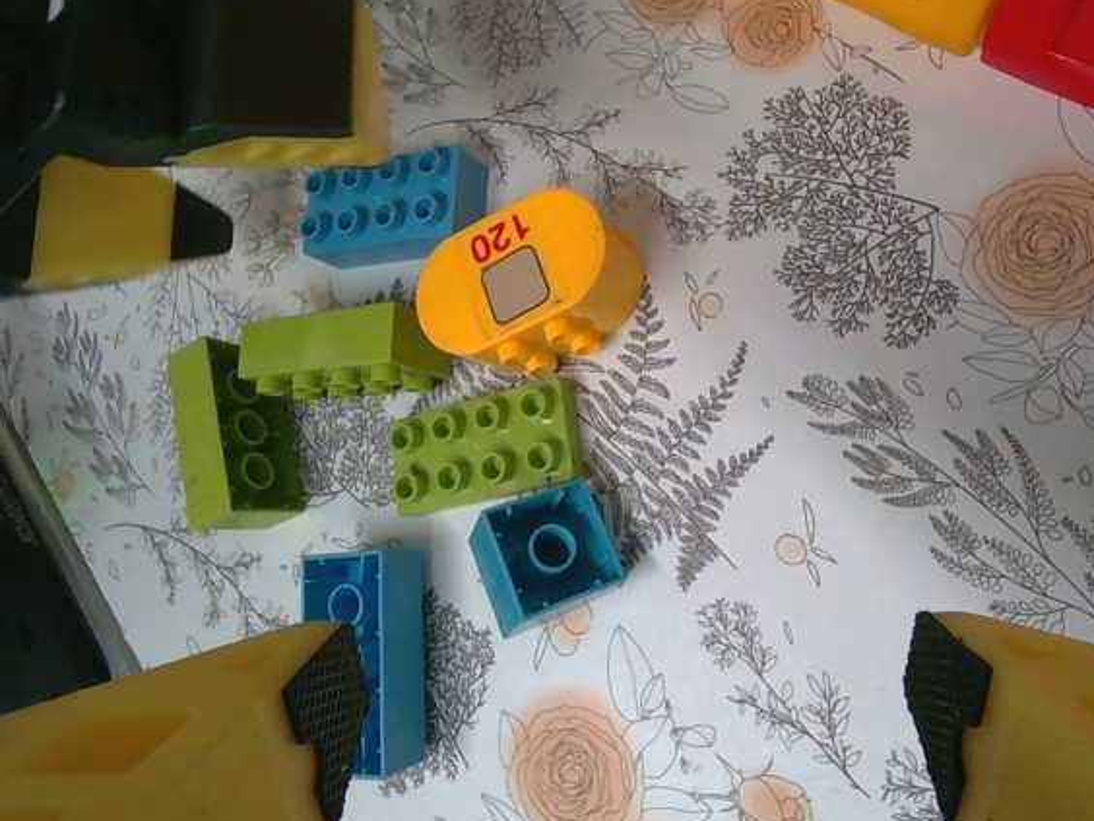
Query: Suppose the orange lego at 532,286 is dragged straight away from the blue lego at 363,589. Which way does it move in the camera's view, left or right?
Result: right
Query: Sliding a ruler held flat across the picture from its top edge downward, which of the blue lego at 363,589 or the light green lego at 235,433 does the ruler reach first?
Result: the light green lego
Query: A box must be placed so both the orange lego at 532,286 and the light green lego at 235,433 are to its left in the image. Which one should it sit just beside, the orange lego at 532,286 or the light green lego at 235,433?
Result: the orange lego
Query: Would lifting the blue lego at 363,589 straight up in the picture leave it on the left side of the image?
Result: yes
